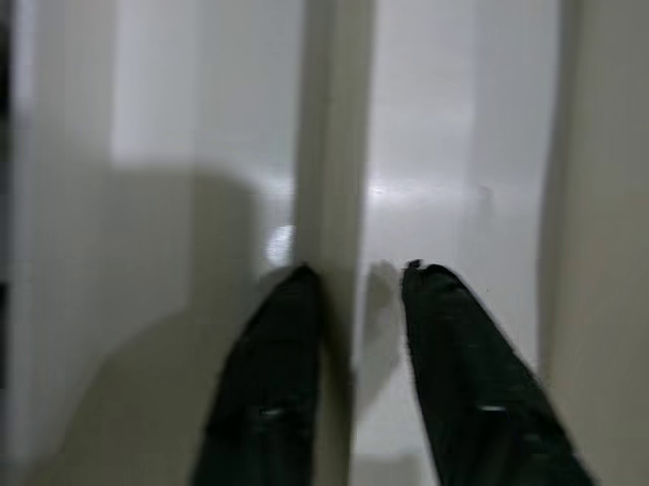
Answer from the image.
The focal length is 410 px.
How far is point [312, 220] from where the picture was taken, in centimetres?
~10.6 cm
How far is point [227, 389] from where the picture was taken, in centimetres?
~6.2 cm
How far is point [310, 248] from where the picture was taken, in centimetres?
~10.5 cm
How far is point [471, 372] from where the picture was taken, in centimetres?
~7.0 cm
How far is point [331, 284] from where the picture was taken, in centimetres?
~9.3 cm
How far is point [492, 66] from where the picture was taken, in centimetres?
~11.6 cm
